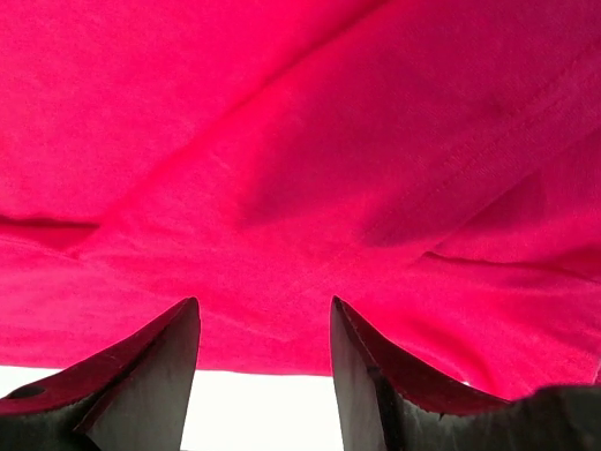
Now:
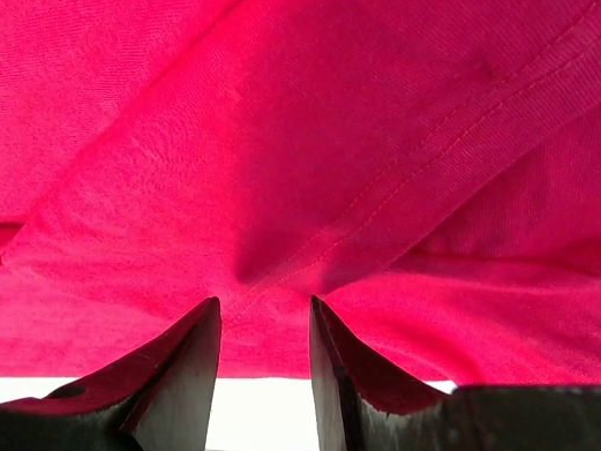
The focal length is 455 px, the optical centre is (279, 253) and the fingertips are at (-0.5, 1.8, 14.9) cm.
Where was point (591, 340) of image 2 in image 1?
[583, 337]
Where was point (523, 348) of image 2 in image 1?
[525, 345]
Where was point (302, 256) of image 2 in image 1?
[339, 260]
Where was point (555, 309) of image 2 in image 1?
[553, 309]
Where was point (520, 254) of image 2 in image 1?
[523, 260]
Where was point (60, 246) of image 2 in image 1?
[133, 242]
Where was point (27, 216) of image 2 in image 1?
[104, 216]
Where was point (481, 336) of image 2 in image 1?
[489, 333]
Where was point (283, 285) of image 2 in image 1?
[321, 286]
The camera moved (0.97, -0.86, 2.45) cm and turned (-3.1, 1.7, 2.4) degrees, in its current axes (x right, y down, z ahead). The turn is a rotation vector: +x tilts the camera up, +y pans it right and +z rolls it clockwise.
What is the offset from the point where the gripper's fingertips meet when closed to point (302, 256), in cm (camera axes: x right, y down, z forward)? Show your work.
In image 1: (339, 260)
Lens distortion: small
With the camera's turn undone = (339, 260) rotated by (3.1, -1.7, -2.4) degrees = (325, 233)
Disparity in x = 325 - 302 = 23 px
Pixels from centre = 325 - 279 = 46 px
Depth = (focal length · move right - pixels from centre · move ahead) / disparity = (455 · 0.97 - 46 · 2.45) / 23 = (441.35 - 112.7) / 23 = 328.65 / 23 = 14.3 cm
Right of the camera = (x - centre x) · depth / focal length = (302 - 279) · 14.3 / 455 = 0.7 cm
Down from the camera = (y - centre y) · depth / focal length = (256 - 253) · 14.3 / 455 = 0.1 cm
From the fingertips = (right, down, depth) - fingertips = (0.7, 0.1, 14.3) - (-0.5, 1.8, 14.9) = (1.2, -1.7, -0.6) cm
Between the fingers? maybe
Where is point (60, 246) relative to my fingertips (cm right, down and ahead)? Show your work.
In image 1: (133, 242)
Lens distortion: small
With the camera's turn undone = (133, 242) rotated by (3.1, -1.7, -2.4) degrees = (117, 224)
Disparity in x = 117 - 60 = 57 px
Pixels from centre = 117 - 279 = -162 px
Depth = (focal length · move right - pixels from centre · move ahead) / disparity = (455 · 0.97 - (-162) · 2.45) / 57 = (441.35 - (-396.9)) / 57 = 838.25 / 57 = 14.7 cm
Right of the camera = (x - centre x) · depth / focal length = (60 - 279) · 14.7 / 455 = -7.1 cm
Down from the camera = (y - centre y) · depth / focal length = (246 - 253) · 14.7 / 455 = -0.2 cm
From the fingertips = (right, down, depth) - fingertips = (-7.1, -0.2, 14.7) - (-0.5, 1.8, 14.9) = (-6.6, -2.0, -0.2) cm
Between the fingers? no
